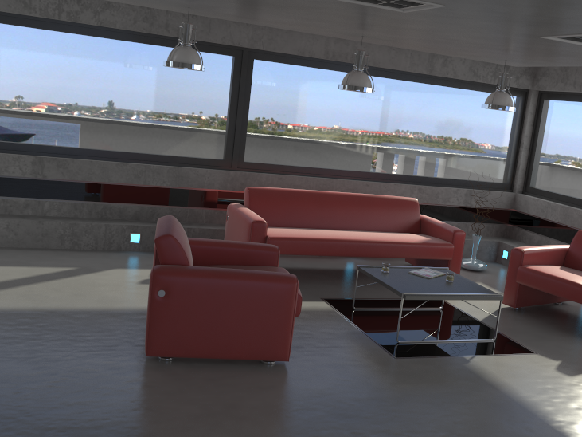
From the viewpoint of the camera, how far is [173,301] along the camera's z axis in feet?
16.1

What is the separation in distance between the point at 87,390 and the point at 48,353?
671 millimetres

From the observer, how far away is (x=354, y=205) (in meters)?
8.44

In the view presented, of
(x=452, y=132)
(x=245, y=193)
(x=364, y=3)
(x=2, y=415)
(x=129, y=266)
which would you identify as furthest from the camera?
(x=452, y=132)

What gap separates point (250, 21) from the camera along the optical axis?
7.26 meters

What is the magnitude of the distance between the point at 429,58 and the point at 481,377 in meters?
5.19

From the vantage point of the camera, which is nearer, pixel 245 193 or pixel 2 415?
pixel 2 415

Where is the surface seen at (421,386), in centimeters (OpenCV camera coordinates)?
(94, 121, 504)

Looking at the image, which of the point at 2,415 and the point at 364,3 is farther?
the point at 364,3

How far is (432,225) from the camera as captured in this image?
27.8 feet

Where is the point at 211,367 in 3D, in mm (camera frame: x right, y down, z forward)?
(-559, 1046, 5014)

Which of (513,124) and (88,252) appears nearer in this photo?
(88,252)

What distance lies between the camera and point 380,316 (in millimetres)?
6648

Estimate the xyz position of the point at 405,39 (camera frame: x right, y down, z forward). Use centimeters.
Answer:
(115, -180, 704)

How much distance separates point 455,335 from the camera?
6.33 metres

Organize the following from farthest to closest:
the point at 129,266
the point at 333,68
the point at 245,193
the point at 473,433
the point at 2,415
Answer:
the point at 333,68, the point at 245,193, the point at 129,266, the point at 473,433, the point at 2,415

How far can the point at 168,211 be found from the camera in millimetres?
8570

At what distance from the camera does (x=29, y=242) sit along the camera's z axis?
308 inches

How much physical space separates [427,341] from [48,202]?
181 inches

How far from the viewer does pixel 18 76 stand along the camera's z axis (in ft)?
26.0

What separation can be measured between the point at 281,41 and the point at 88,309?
4.22m

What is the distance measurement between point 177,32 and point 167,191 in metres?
1.85

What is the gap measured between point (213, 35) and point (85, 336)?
4287 millimetres
